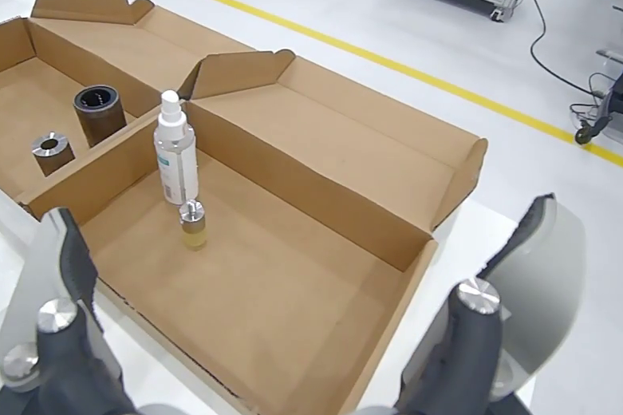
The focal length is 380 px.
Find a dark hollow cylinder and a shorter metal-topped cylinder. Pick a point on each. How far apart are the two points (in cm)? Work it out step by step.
Dark hollow cylinder: pixel (98, 114), depth: about 43.6 cm
Shorter metal-topped cylinder: pixel (53, 152), depth: about 41.2 cm
Gap in the image plane: about 5.9 cm
Depth gap = 43.6 - 41.2 = 2.4 cm
Total distance = sqrt(gap in the image plane^2 + depth gap^2) = sqrt(5.9^2 + 2.4^2) = 6.4 cm
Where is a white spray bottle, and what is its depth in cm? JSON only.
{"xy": [176, 152], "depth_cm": 38.0}
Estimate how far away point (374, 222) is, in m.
0.40
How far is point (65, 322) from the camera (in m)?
0.08
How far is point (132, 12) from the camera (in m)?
0.72
